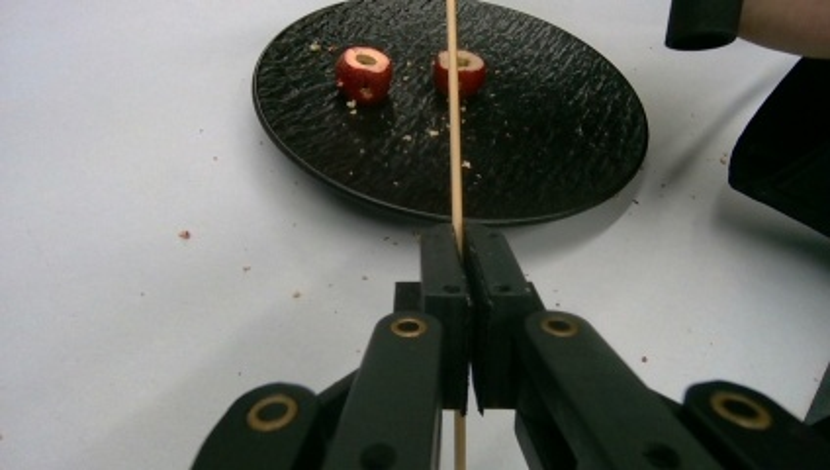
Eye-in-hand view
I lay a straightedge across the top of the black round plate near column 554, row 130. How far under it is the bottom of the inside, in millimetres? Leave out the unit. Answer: 14
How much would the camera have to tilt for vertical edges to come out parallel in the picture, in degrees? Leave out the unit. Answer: 51
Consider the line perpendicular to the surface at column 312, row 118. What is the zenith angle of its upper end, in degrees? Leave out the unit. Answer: 16
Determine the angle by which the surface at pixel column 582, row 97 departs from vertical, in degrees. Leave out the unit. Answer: 73
